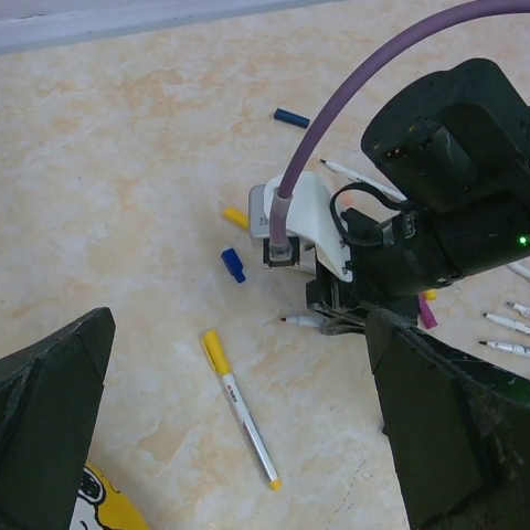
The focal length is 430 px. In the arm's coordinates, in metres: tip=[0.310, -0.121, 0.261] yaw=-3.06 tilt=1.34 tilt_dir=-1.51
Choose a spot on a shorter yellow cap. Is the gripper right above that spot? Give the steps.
Shorter yellow cap: at (231, 214)
Spot straight below the gripper: (213, 417)
Error right in the image ≈ 0.011 m
Error up in the image ≈ 0.194 m
Image right, in the arm's axes = (cos(yaw), sin(yaw)) = (cos(-3.06), sin(-3.06)) = (-0.997, -0.082)
Image up, in the arm's axes = (-sin(yaw), cos(yaw)) = (0.082, -0.997)
Move = error right · image right + error up · image up = 0.011 · (-0.997, -0.082) + 0.194 · (0.082, -0.997) = (0.005, -0.194) m
Target = tip + move = (0.310, -0.121) + (0.005, -0.194) = (0.315, -0.315) m
Length of the move = √(0.005² + (-0.194)²) = 0.194 m
Lined up (within 0.02 m)? 0.194 ≥ 0.02, so no
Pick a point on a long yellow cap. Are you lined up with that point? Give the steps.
Long yellow cap: at (212, 342)
Spot straight below the gripper: (213, 417)
Error right in the image ≈ -0.003 m
Error up in the image ≈ 0.061 m
Image right, in the arm's axes = (cos(yaw), sin(yaw)) = (cos(-3.06), sin(-3.06)) = (-0.997, -0.082)
Image up, in the arm's axes = (-sin(yaw), cos(yaw)) = (0.082, -0.997)
Move = error right · image right + error up · image up = -0.003 · (-0.997, -0.082) + 0.061 · (0.082, -0.997) = (0.008, -0.061) m
Target = tip + move = (0.310, -0.121) + (0.008, -0.061) = (0.318, -0.182) m
Length of the move = √(0.008² + (-0.061)²) = 0.062 m
Lined up (within 0.02 m)? 0.062 ≥ 0.02, so no
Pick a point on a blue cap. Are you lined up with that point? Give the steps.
Blue cap: at (234, 265)
Spot straight below the gripper: (213, 417)
Error right in the image ≈ 0.015 m
Error up in the image ≈ 0.136 m
Image right, in the arm's axes = (cos(yaw), sin(yaw)) = (cos(-3.06), sin(-3.06)) = (-0.997, -0.082)
Image up, in the arm's axes = (-sin(yaw), cos(yaw)) = (0.082, -0.997)
Move = error right · image right + error up · image up = 0.015 · (-0.997, -0.082) + 0.136 · (0.082, -0.997) = (-0.004, -0.137) m
Target = tip + move = (0.310, -0.121) + (-0.004, -0.137) = (0.306, -0.258) m
Length of the move = √((-0.004)² + (-0.137)²) = 0.137 m
Lined up (within 0.02 m)? 0.137 ≥ 0.02, so no
